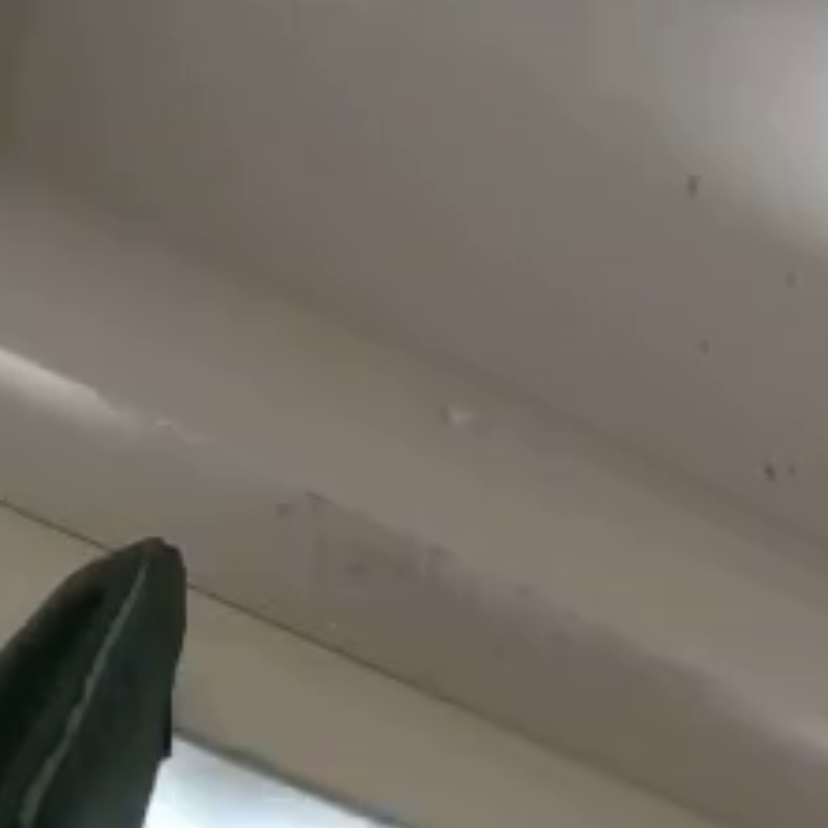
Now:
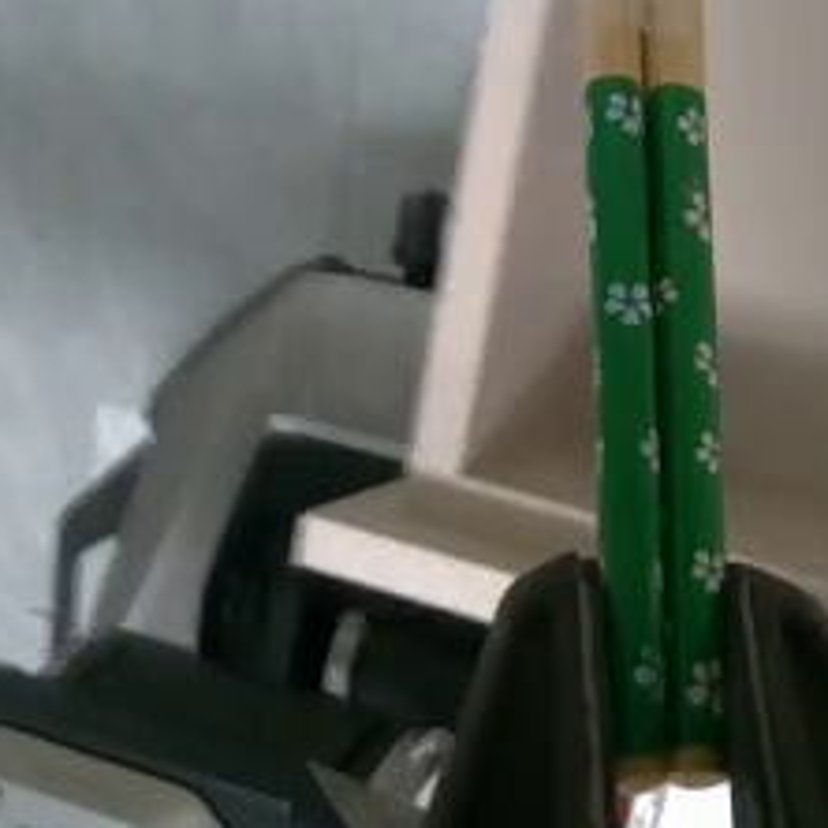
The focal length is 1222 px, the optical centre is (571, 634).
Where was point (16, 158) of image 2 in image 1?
out of view
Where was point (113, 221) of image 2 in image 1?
out of view
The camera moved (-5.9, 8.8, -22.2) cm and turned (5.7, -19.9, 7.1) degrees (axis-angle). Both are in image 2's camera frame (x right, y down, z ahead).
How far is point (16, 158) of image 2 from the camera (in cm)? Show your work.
In image 1: out of view, so can't triangulate
Depth ≈ 100.8 cm
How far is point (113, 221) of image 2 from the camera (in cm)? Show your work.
In image 1: out of view, so can't triangulate
Depth ≈ 99.8 cm
